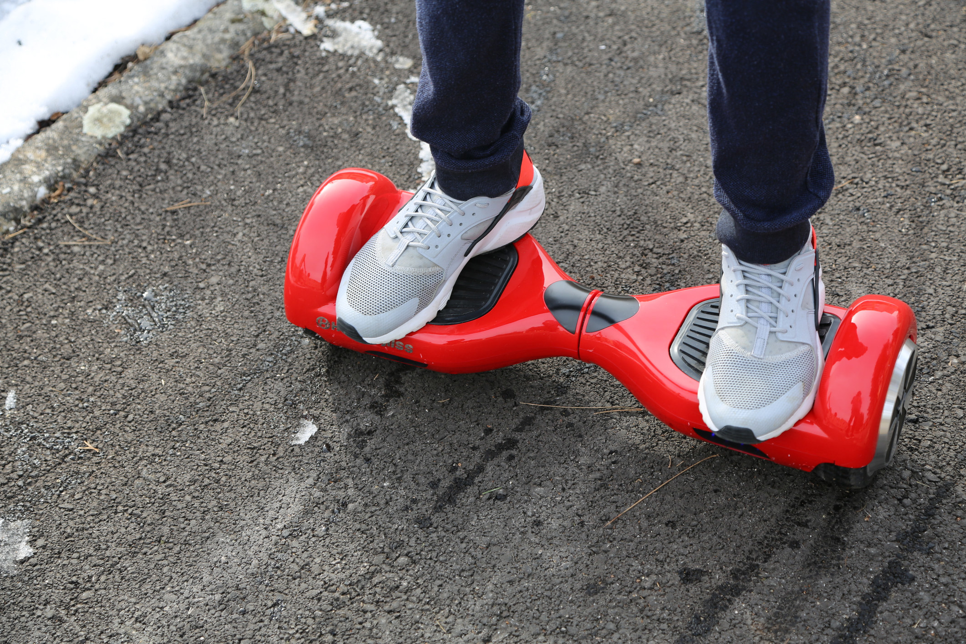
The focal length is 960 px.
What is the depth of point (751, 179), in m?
0.715
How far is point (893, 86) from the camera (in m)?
1.142
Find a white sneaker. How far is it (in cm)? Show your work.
Position in the image: (763, 348)
Opposite edges: (740, 442), (813, 234)
Apparent size = √((813 − 740)² + (442 − 234)²) = 220 px
Actual size ≈ 18.3 cm
Depth = focal length × actual size ÷ apparent size = 960 × 18.3 ÷ 220 = 79.9 cm
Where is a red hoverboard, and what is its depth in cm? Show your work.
Position in the image: (609, 332)
Opposite edges: (290, 250), (903, 414)
Apparent size = √((903 − 290)² + (414 − 250)²) = 635 px
Actual size ≈ 58.1 cm
Depth = focal length × actual size ÷ apparent size = 960 × 58.1 ÷ 635 = 87.8 cm
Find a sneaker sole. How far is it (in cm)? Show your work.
Position in the image: (485, 245)
Opposite edges: (371, 344), (543, 193)
Apparent size = √((543 − 371)² + (344 − 193)²) = 229 px
Actual size ≈ 22.0 cm
Depth = focal length × actual size ÷ apparent size = 960 × 22.0 ÷ 229 = 92.2 cm
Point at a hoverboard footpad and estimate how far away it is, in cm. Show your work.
Position in the image: (705, 328)
Opposite edges: (671, 345), (840, 323)
Apparent size = √((840 − 671)² + (345 − 323)²) = 170 px
Actual size ≈ 15.1 cm
Depth = focal length × actual size ÷ apparent size = 960 × 15.1 ÷ 170 = 85.3 cm
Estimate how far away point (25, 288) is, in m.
1.040
